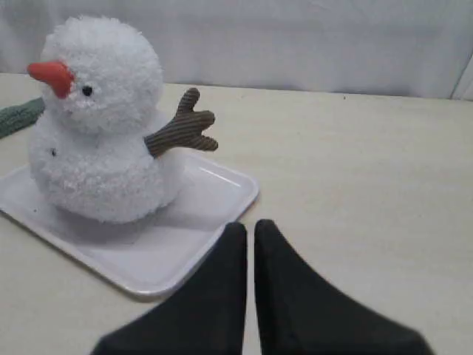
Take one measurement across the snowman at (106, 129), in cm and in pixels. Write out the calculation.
Real span ≈ 17.1 cm
Endpoints: (40, 62), (173, 197)
Span in pixels = √((173 − 40)² + (197 − 62)²) = 190 px
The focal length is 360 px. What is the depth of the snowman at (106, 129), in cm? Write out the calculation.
Depth = focal length × real span / span in pixels = 360 × 17.1 / 190 = 32.4 cm
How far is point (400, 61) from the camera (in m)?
0.65
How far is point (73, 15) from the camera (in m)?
0.64
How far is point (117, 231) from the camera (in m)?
0.37
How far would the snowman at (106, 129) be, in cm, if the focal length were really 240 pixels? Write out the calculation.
Depth = focal length × real span / span in pixels = 240 × 17.1 / 190 = 21.6 cm
